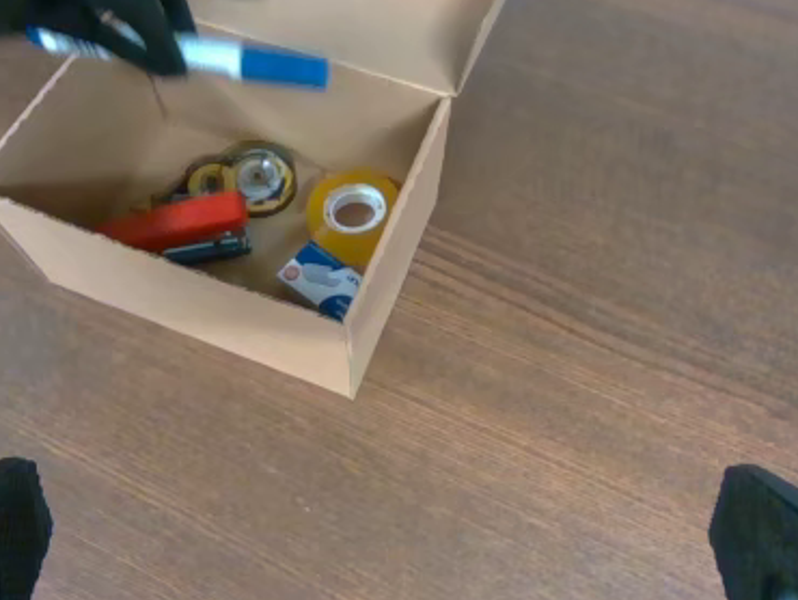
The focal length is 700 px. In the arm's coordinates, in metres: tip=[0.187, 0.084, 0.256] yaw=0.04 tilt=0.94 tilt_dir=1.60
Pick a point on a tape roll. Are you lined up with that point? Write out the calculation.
Tape roll: at (352, 203)
Going straight down, the gripper lands at: (373, 592)
Error right in the image: about -0.015 m
Error up in the image: about 0.208 m
Image right, in the arm's axes = (cos(yaw), sin(yaw)) = (cos(0.04), sin(0.04)) = (0.999, 0.040)
Image up, in the arm's axes = (-sin(yaw), cos(yaw)) = (-0.040, 0.999)
Move = error right * image right + error up * image up = -0.015 * (0.999, 0.040) + 0.208 * (-0.040, 0.999) = (-0.023, 0.207) m
Goal = tip + move = (0.187, 0.084) + (-0.023, 0.207) = (0.164, 0.291) m
Distance to move = sqrt((-0.023)^2 + 0.207^2) = 0.208 m
Lined up (within 0.02 m)? 0.208 >= 0.02, so no
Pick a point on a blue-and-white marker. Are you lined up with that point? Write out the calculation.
Blue-and-white marker: at (238, 59)
Going straight down, the gripper lands at: (373, 592)
Error right in the image: about -0.063 m
Error up in the image: about 0.206 m
Image right, in the arm's axes = (cos(yaw), sin(yaw)) = (cos(0.04), sin(0.04)) = (0.999, 0.040)
Image up, in the arm's axes = (-sin(yaw), cos(yaw)) = (-0.040, 0.999)
Move = error right * image right + error up * image up = -0.063 * (0.999, 0.040) + 0.206 * (-0.040, 0.999) = (-0.071, 0.203) m
Goal = tip + move = (0.187, 0.084) + (-0.071, 0.203) = (0.116, 0.287) m
Distance to move = sqrt((-0.071)^2 + 0.203^2) = 0.215 m
Lined up (within 0.02 m)? 0.215 >= 0.02, so no
